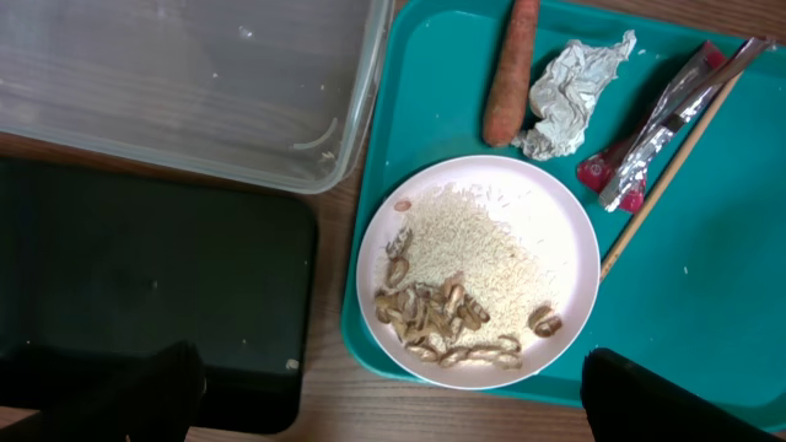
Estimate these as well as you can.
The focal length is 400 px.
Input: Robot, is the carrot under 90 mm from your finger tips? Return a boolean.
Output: False
